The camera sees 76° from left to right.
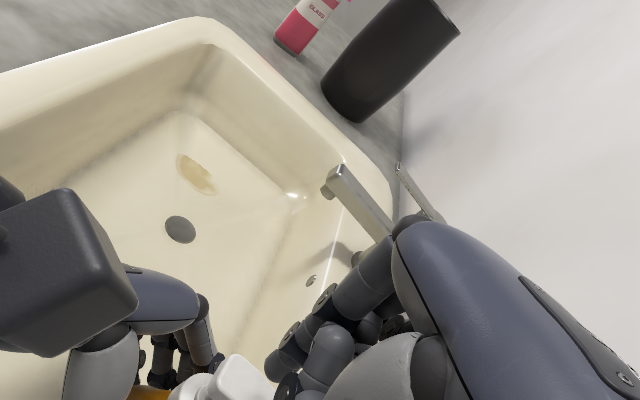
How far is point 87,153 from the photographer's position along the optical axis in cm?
53.3

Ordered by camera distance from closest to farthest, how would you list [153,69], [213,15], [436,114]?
[153,69]
[213,15]
[436,114]

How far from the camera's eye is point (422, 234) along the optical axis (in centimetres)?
12.6

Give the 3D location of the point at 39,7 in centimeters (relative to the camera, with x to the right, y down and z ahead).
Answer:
(-32.2, -22.1, 47.2)

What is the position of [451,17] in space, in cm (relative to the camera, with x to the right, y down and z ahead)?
(57.4, -79.7, 179.4)

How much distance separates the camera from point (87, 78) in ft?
1.46

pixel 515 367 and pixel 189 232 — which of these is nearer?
pixel 515 367

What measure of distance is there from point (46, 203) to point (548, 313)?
110mm

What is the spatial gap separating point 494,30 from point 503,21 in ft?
0.10

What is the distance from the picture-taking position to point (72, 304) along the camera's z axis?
0.08m

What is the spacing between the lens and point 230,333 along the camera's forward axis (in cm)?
53.6

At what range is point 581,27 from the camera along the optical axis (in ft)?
2.47

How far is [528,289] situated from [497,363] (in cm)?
3.0

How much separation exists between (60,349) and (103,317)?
1.1 centimetres

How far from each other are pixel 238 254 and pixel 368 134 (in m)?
0.48

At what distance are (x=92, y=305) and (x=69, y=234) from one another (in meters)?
0.01

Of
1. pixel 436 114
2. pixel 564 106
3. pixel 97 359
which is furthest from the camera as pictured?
pixel 436 114

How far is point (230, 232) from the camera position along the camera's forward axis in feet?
2.14

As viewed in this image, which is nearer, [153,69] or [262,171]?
[153,69]

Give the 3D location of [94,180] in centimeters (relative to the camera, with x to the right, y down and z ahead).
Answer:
(-29.3, -2.5, 53.4)

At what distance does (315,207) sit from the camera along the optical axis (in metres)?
0.77

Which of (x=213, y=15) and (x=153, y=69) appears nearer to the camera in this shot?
(x=153, y=69)

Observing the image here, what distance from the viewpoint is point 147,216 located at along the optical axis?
1.843ft
